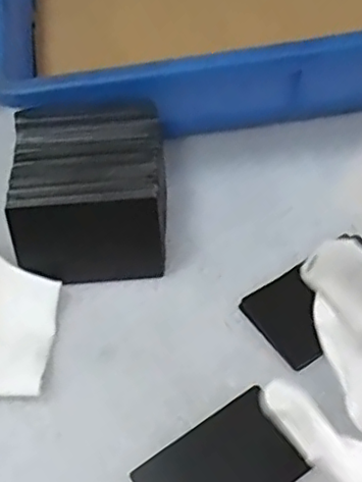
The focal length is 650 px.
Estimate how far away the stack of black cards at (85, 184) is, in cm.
38.4
